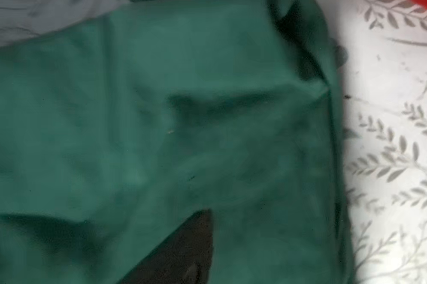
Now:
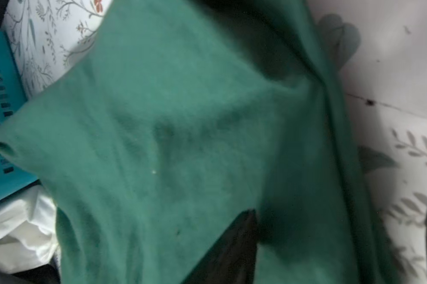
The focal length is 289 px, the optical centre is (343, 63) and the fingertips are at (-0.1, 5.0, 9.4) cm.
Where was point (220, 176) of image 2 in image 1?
[240, 139]
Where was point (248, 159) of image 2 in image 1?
[264, 129]
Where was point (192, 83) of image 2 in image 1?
[227, 72]
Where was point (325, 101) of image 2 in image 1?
[329, 99]
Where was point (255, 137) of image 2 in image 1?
[273, 114]
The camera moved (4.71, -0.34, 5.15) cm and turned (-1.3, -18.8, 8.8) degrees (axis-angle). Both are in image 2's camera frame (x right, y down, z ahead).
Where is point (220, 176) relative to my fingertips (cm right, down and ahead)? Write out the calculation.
Match in image 1: (240, 139)
Lens distortion: small
Corrected for the turn = (240, 139) rotated by (1.3, 18.8, -8.8) degrees = (350, 135)
Shift in x = 350 - 220 = 130 px
Pixels from centre = 350 - 343 = 7 px
Depth = (focal length × move right - pixels from centre × move ahead) / shift = (289 × 4.71 - 7 × 5.15) / 130 = (1361.19 - 36.05) / 130 = 1325.14 / 130 = 10.2 cm
Right of the camera ≈ -4.3 cm
Down from the camera ≈ 3.7 cm
From the fingertips = (right, down, depth) - fingertips = (-4.3, 3.7, 10.2) - (-0.1, 5.0, 9.4) = (-4.2, -1.3, 0.8) cm
Between the fingers? maybe
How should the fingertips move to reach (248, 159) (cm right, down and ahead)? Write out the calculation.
Match in image 1: (264, 129)
Lens distortion: small
Corrected for the turn = (264, 129) rotated by (1.3, 18.8, -8.8) degrees = (371, 124)
Shift in x = 371 - 248 = 123 px
Pixels from centre = 371 - 343 = 28 px
Depth = (focal length × move right - pixels from centre × move ahead) / shift = (289 × 4.71 - 28 × 5.15) / 123 = (1361.19 - 144.2) / 123 = 1216.99 / 123 = 9.9 cm
Right of the camera ≈ -3.2 cm
Down from the camera ≈ 3.1 cm
From the fingertips = (right, down, depth) - fingertips = (-3.2, 3.1, 9.9) - (-0.1, 5.0, 9.4) = (-3.1, -1.9, 0.5) cm
Between the fingers? maybe
